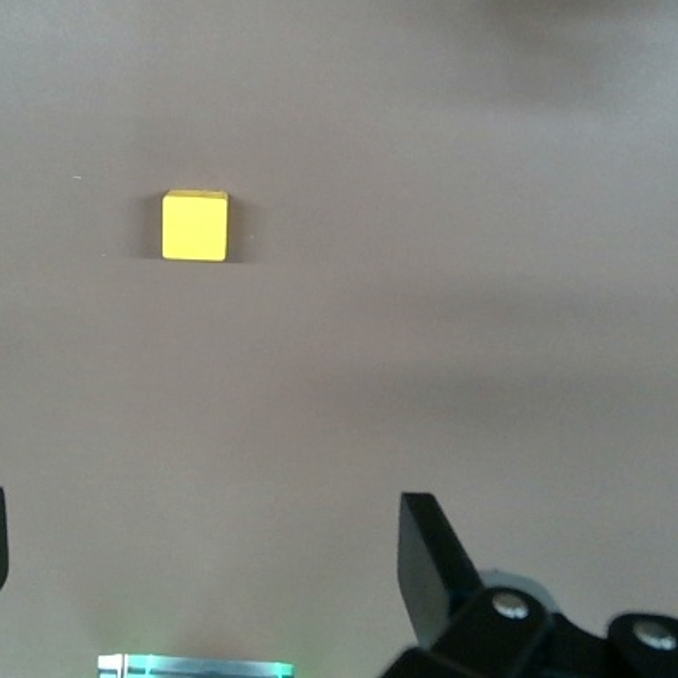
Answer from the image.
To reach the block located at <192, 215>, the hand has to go left.
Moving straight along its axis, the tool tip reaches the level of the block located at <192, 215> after 0.366 m.
